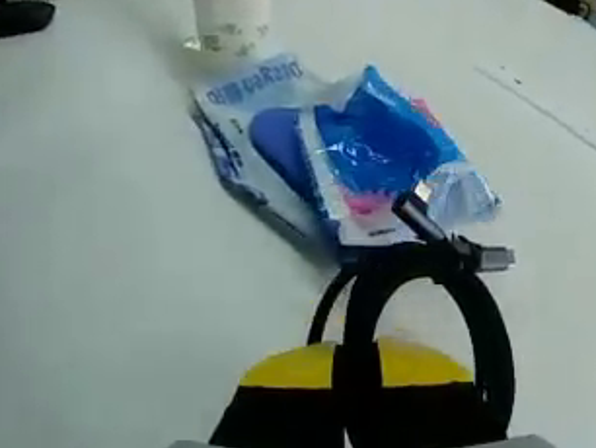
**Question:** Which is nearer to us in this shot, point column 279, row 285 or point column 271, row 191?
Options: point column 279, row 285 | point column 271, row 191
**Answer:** point column 279, row 285

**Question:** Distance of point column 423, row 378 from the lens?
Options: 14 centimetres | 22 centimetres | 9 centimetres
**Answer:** 9 centimetres

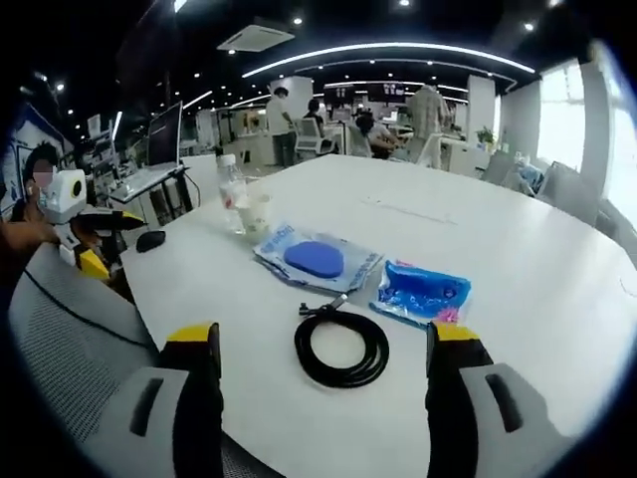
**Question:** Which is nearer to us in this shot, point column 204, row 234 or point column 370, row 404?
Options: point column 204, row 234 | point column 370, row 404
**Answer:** point column 370, row 404

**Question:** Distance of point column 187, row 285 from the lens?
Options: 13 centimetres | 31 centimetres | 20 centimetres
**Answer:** 31 centimetres

